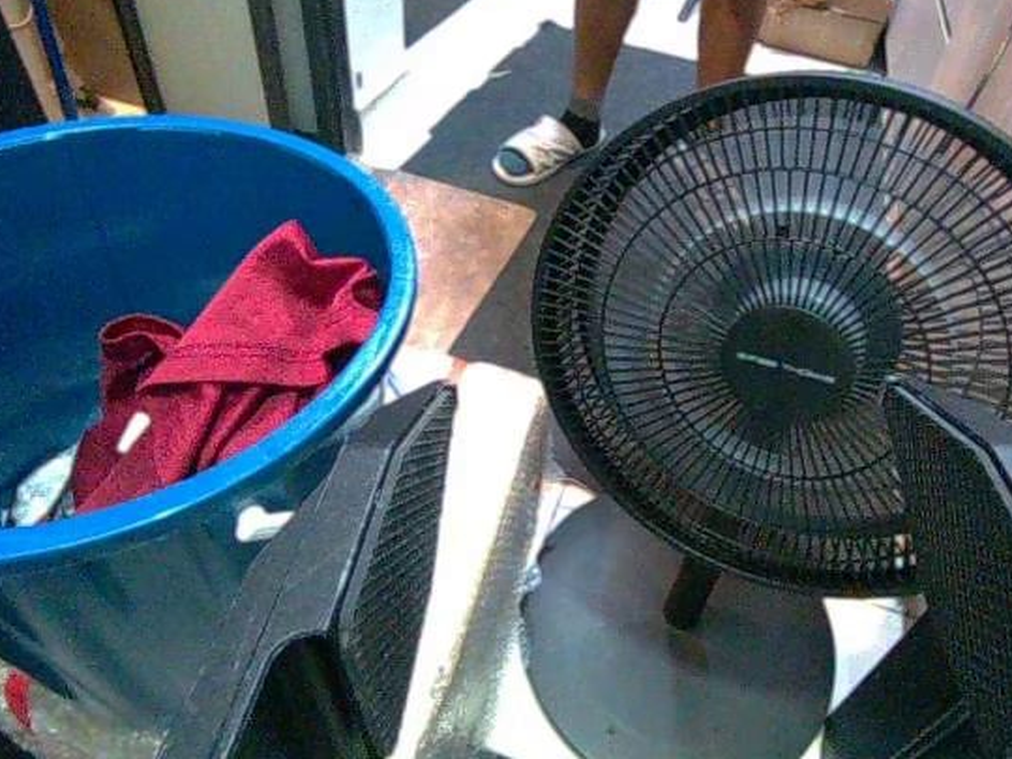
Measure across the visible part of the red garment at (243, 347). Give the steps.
Real span ≈ 18.8 cm
Opposite edges: (84, 439), (374, 273)
Apparent span = √((374 - 84)² + (439 - 273)²) = 334 px
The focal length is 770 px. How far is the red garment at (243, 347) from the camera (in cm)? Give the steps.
Depth = focal length · real span / apparent span = 770 · 18.8 / 334 = 43.3 cm
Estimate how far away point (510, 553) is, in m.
0.702
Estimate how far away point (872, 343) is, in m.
0.442
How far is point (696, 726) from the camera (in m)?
0.757
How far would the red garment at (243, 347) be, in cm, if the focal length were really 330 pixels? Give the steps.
Depth = focal length · real span / apparent span = 330 · 18.8 / 334 = 18.6 cm
